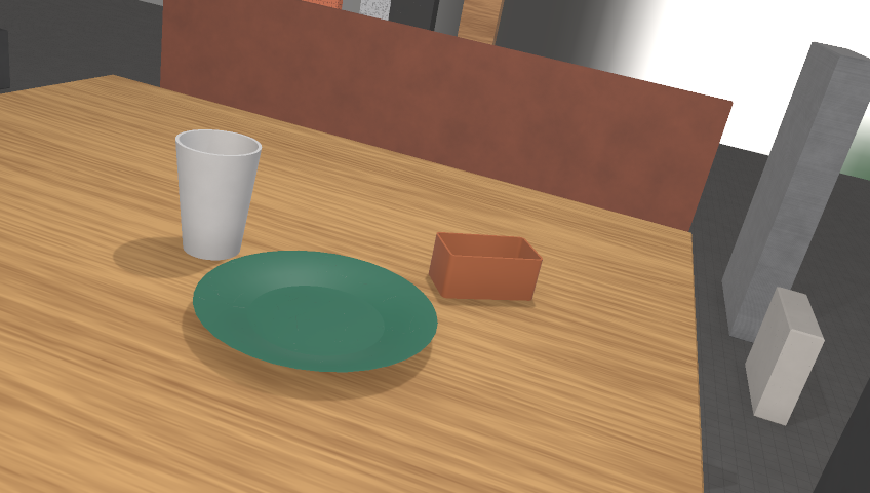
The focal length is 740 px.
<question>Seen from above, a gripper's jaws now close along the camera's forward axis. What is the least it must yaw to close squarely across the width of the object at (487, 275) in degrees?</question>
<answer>~16°.</answer>
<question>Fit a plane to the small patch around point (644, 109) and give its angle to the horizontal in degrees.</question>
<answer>~90°.</answer>
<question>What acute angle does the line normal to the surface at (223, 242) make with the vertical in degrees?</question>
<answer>~84°.</answer>
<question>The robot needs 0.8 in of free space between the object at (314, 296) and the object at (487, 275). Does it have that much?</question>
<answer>Yes.</answer>
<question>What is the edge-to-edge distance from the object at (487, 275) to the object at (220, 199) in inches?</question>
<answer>~7.2 in.</answer>
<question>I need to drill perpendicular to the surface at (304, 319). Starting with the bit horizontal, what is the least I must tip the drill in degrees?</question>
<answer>~90°.</answer>
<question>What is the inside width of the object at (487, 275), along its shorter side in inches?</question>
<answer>~2.0 in.</answer>
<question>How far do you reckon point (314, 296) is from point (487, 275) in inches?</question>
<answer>~6.6 in.</answer>
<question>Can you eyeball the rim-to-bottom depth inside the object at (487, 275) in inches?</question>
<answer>~1.7 in.</answer>
